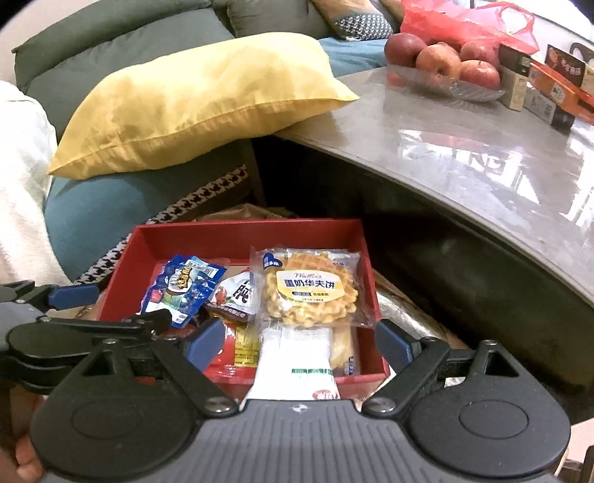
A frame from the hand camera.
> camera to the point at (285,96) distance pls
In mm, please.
226
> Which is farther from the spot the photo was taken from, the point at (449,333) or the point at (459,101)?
point at (459,101)
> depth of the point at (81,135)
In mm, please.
251
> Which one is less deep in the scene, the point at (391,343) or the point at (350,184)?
point at (391,343)
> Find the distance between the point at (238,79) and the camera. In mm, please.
234
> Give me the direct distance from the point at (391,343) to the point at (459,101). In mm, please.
444
